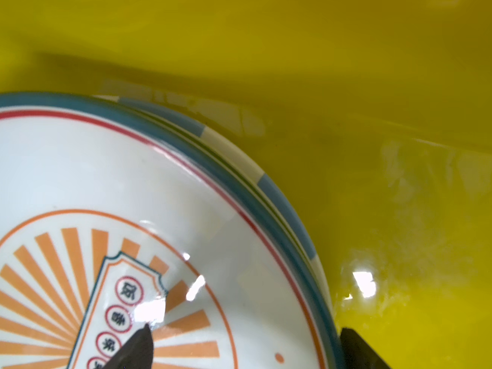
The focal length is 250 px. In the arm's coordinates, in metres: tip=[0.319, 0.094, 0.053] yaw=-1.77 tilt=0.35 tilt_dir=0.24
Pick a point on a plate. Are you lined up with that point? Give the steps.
Plate: pixel (78, 223)
Spot straight below the gripper: (240, 340)
Error right in the picture ≈ -0.064 m
Error up in the picture ≈ 0.039 m
Picture right, in the arm's axes = (cos(yaw), sin(yaw)) = (cos(-1.77), sin(-1.77)) = (-0.198, -0.980)
Picture up, in the arm's axes = (-sin(yaw), cos(yaw)) = (0.980, -0.198)
Move = error right × picture right + error up × picture up = -0.064 × (-0.198, -0.980) + 0.039 × (0.980, -0.198) = (0.051, 0.055) m
New position = tip + move = (0.319, 0.094) + (0.051, 0.055) = (0.370, 0.149) m
Length of the move = √(0.051² + 0.055²) = 0.075 m
Lined up (within 0.02 m)? 0.075 ≥ 0.02, so no
